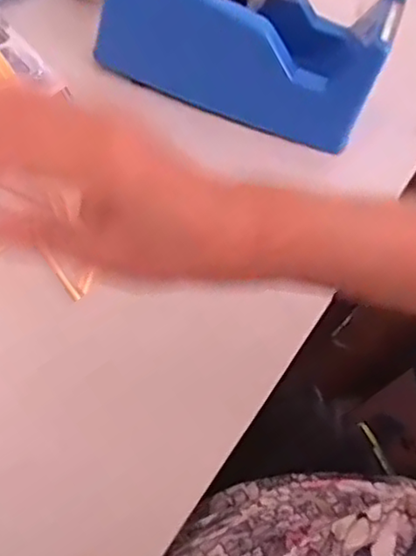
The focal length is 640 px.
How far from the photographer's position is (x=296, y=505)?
1.264 feet

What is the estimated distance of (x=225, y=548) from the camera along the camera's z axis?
0.353 metres

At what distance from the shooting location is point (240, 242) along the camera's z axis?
292mm

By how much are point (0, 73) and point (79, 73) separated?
6.1 cm

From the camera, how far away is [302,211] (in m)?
0.305

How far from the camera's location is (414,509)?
273 mm

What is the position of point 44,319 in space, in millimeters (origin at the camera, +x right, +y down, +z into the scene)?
(-106, 27, 403)

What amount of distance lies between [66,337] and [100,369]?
0.098ft

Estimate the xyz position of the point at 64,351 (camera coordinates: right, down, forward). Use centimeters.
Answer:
(-9.3, 4.8, 40.4)

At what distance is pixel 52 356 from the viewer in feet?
1.317

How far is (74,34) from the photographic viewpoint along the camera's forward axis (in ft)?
1.728

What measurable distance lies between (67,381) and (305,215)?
19.0 centimetres

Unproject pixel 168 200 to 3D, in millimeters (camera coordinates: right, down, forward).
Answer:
(-17, -30, 270)

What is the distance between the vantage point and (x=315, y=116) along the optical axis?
511 millimetres

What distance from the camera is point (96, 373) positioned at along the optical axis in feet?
1.333
